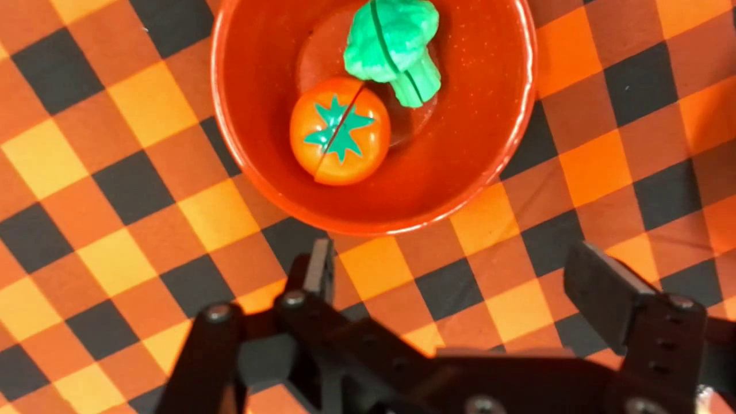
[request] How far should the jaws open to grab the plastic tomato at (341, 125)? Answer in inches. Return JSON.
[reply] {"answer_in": 2.3}
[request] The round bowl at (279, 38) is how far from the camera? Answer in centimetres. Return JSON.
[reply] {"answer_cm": 24.9}
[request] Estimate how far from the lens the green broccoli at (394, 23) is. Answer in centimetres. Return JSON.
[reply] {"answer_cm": 20.6}
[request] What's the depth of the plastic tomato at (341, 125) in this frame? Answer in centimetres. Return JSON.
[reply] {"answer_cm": 23.6}
